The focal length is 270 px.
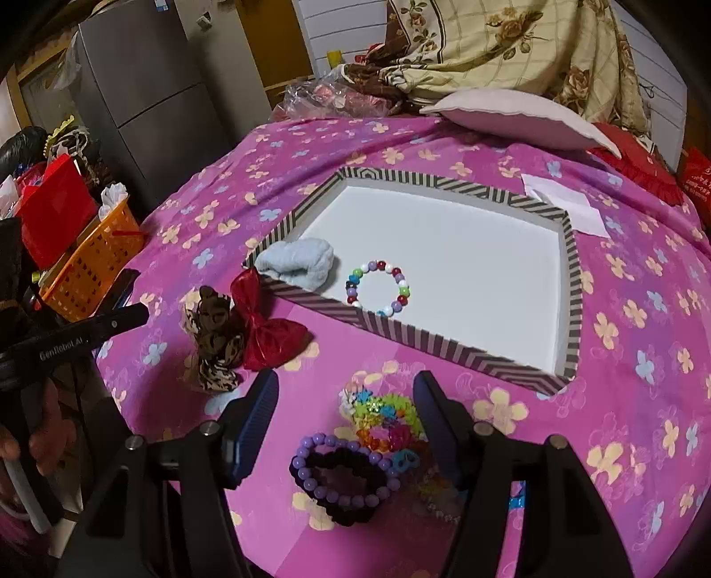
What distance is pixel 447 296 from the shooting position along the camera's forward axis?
24.5 centimetres

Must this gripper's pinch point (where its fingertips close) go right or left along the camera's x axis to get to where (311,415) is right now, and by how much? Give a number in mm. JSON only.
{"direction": "left", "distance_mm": 27}

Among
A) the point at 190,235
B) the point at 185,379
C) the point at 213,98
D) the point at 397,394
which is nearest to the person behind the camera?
the point at 397,394

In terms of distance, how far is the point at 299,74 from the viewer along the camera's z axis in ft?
3.220

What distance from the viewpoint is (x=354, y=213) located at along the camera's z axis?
0.355 meters

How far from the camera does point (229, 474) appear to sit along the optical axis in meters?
0.062

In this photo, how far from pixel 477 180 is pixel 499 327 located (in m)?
0.273

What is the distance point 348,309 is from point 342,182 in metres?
0.256

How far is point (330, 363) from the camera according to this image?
0.765 ft

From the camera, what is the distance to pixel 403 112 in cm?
74.6

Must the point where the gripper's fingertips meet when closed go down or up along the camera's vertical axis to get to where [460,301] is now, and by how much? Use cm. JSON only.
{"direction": "up", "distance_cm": 3.9}

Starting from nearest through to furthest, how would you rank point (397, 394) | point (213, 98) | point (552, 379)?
point (552, 379) < point (397, 394) < point (213, 98)

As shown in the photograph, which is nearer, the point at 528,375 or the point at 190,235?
the point at 528,375

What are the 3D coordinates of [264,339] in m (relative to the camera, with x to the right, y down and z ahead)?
(-0.073, 0.033, 0.243)

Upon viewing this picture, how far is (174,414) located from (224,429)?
0.219m

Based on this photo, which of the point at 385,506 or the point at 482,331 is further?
the point at 482,331

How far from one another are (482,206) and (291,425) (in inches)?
13.21

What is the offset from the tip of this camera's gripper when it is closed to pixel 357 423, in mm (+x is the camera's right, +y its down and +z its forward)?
(10, 55, 65)

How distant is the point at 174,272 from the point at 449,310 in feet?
1.313

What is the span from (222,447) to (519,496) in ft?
0.642

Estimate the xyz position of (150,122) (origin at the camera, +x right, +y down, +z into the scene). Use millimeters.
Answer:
(-887, -834, 801)

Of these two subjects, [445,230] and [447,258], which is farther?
[445,230]

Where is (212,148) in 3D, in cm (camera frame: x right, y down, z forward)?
(-72.4, -86.4, 120.3)

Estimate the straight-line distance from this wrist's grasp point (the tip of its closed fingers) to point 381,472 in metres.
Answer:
0.087

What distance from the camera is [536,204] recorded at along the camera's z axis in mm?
257

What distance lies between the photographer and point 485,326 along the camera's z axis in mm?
217

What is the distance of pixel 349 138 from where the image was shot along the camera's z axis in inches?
22.10
